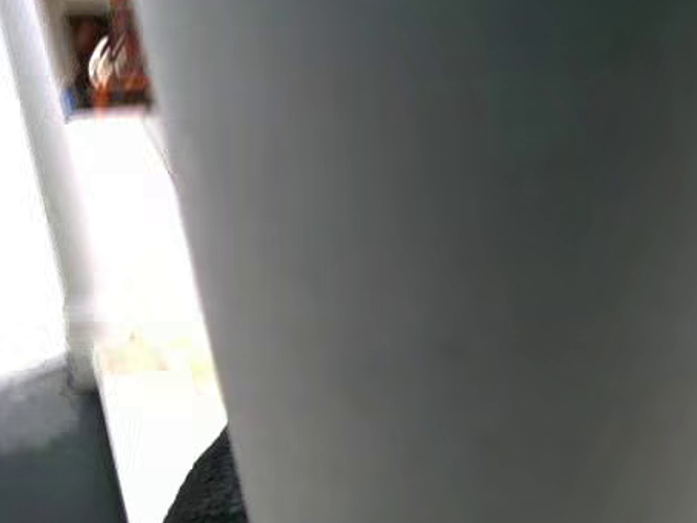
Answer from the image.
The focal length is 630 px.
Work out how far the surface at 517,43 is from the surface at 479,442. Use metres. Answer: The real-world distance between the surface at 517,43 and the surface at 479,442 is approximately 0.028m.
Work out how far the surface at 433,317 is from the surface at 366,60. Use metres. Answer: The real-world distance between the surface at 433,317 and the surface at 366,60 is approximately 0.017m.
Work out how far the surface at 350,166 is from the surface at 385,123. Use metres. Answer: The real-world distance between the surface at 350,166 and the surface at 385,123 is approximately 0.004m.
Need depth of the surface at 433,317 from the camera. Use metres. Answer: The camera is separated from the surface at 433,317 by 0.043m.
what is distance of the surface at 479,442 to the camera
Use metres. Answer: The surface at 479,442 sits 0.046m from the camera.
How far from the camera would you say the surface at 350,166 is? Use metres. Answer: The depth of the surface at 350,166 is 0.041m.
